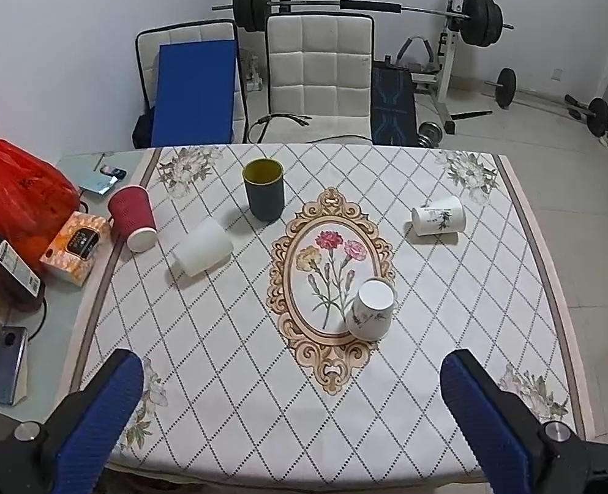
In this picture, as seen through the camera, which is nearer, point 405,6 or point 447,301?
point 447,301

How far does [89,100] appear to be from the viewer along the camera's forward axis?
1.03 m

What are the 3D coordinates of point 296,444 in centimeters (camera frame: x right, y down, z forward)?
(-0.9, 29.1, 49.8)

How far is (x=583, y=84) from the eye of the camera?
2339 mm

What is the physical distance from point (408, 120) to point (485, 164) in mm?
1232

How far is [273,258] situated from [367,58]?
41.06 inches

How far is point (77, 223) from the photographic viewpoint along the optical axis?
2.271 ft

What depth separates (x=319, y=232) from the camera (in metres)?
0.74

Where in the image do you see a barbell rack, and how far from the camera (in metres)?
(448, 53), 2.126 metres

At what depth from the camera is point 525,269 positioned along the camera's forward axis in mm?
677

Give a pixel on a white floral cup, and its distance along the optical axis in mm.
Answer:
(371, 317), 552 mm

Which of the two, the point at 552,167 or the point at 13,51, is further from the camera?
the point at 552,167

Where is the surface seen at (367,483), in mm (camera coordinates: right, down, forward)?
(96, 345, 464)

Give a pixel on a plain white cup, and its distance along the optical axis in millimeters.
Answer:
(202,247), 651 millimeters

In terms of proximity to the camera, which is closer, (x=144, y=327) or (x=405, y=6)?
(x=144, y=327)

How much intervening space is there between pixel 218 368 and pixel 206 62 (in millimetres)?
1179

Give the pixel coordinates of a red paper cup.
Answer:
(132,217)

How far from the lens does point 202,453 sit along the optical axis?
485 mm

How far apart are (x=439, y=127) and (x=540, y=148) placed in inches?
32.38

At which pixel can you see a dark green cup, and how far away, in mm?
[264,190], 687 mm

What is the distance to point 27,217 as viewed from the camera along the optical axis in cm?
62.8

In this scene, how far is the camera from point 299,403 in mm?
538

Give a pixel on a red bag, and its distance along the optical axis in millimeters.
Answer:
(11, 188), 597 millimeters
